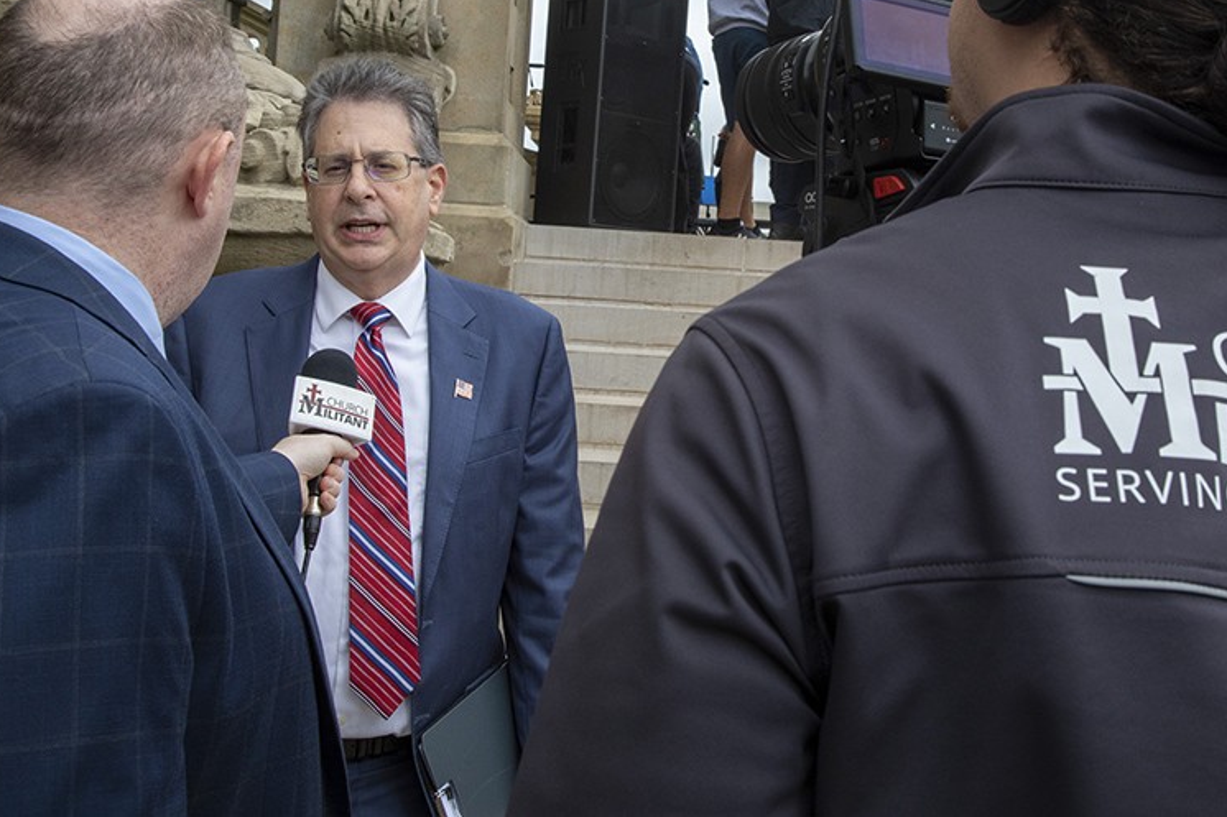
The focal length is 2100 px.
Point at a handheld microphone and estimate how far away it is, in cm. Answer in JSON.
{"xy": [328, 416], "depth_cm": 183.0}
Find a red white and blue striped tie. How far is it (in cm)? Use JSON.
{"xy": [379, 538], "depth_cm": 201.6}
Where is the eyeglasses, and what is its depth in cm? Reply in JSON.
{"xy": [369, 161], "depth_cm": 223.5}
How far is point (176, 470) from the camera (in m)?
1.46
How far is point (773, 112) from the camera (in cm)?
196.5
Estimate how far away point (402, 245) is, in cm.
219.9
